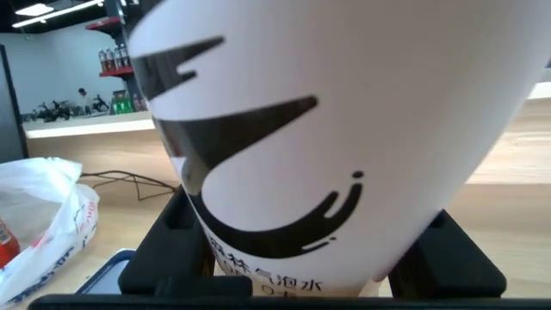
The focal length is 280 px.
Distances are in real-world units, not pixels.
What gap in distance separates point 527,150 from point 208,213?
1.752ft

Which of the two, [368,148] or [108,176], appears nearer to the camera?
[368,148]

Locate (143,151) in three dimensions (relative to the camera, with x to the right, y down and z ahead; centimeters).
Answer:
(-33.2, -0.3, 72.5)

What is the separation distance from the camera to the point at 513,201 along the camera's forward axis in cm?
41.6

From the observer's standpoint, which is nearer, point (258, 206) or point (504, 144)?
point (258, 206)

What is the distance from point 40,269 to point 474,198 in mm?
656

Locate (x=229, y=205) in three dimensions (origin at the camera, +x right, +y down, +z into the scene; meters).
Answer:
(-0.010, 0.012, 0.063)

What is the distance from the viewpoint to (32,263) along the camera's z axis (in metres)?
0.394

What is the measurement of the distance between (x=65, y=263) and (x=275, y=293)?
0.526 m

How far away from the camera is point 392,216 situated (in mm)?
61

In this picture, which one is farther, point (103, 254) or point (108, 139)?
point (108, 139)

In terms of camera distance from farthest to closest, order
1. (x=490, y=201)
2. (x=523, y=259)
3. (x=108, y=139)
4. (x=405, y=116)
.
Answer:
(x=108, y=139) → (x=490, y=201) → (x=523, y=259) → (x=405, y=116)

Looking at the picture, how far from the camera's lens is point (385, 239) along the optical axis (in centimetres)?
6.6

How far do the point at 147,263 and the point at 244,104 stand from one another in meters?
0.050

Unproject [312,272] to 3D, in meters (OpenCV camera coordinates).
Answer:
(0.010, 0.030, 0.070)

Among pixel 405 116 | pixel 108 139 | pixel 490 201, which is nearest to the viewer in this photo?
pixel 405 116

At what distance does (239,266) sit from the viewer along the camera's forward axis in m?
0.075

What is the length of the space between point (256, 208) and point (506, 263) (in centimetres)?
37.9

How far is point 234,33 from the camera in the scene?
1.71 inches

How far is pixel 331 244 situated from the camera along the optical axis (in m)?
0.064

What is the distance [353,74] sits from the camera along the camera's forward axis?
44 mm

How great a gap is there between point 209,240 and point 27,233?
0.647m

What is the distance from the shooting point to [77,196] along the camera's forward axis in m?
0.476
